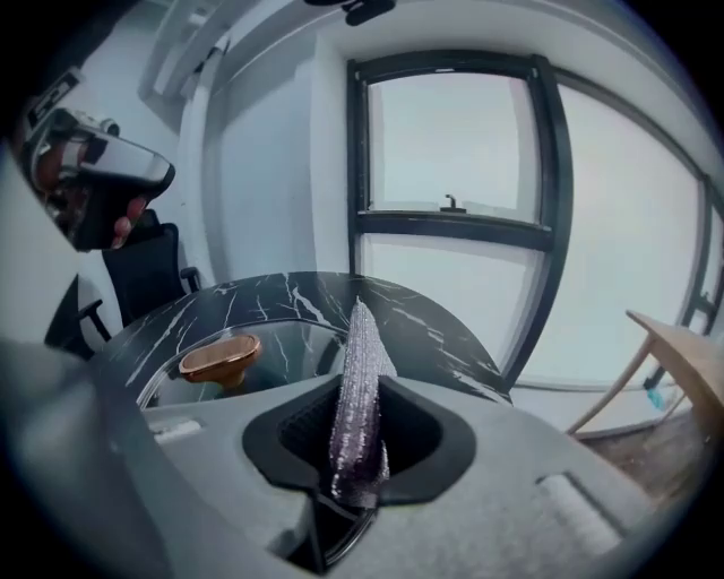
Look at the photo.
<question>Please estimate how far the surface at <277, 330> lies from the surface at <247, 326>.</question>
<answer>6.8 cm</answer>
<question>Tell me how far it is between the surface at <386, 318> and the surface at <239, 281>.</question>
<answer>54.8 cm</answer>
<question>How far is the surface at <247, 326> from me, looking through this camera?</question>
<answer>26.7 cm</answer>
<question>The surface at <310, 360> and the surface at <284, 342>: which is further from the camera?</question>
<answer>the surface at <284, 342></answer>
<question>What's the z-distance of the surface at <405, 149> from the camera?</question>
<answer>64.7 cm</answer>
